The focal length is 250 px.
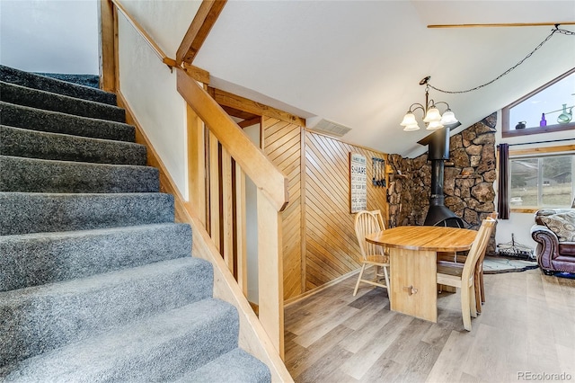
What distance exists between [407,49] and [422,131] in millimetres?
2441

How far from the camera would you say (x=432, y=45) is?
2598 millimetres

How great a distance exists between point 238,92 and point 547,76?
5348 mm

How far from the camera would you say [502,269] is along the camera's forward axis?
4.00 meters

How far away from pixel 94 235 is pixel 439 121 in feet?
10.1

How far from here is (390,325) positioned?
90.7 inches

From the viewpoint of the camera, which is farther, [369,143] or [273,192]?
[369,143]

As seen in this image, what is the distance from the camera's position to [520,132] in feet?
15.8

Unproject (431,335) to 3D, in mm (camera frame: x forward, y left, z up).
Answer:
(2123, -1202, -1202)

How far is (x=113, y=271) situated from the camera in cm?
130

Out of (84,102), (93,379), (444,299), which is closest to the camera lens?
(93,379)

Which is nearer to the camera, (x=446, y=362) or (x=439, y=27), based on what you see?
(x=446, y=362)

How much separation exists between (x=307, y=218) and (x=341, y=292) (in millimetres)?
996

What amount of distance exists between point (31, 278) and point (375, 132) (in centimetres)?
394

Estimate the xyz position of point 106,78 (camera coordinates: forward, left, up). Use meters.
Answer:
(2.76, 1.96, 1.22)

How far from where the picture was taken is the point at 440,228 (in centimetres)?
327

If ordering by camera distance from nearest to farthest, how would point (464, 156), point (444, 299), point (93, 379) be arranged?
1. point (93, 379)
2. point (444, 299)
3. point (464, 156)

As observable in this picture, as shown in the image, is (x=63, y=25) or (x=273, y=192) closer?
(x=273, y=192)

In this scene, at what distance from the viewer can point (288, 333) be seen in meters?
2.18

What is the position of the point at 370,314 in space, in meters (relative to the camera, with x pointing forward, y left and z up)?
(2.52, -0.82, -1.21)

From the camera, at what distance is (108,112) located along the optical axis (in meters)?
2.34

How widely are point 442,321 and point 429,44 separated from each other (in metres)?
2.69

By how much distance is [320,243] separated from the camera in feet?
10.7
